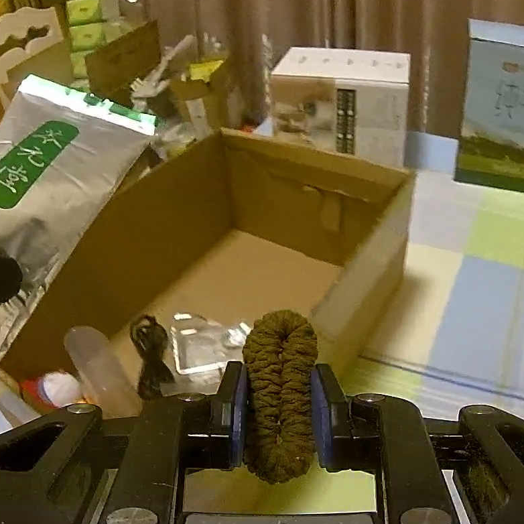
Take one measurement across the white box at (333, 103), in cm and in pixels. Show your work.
Physical span ≈ 18.0 cm
Opposite edges: (269, 98), (406, 110)
Apparent span = sqrt((406 - 269)^2 + (110 - 98)^2) = 138 px
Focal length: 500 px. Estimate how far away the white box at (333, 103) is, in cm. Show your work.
Depth = focal length * physical span / apparent span = 500 * 18.0 / 138 = 65.2 cm
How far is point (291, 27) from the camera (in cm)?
157.9
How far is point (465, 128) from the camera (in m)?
0.59
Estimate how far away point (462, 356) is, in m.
0.42
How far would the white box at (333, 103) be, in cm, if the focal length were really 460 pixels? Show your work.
Depth = focal length * physical span / apparent span = 460 * 18.0 / 138 = 60.0 cm
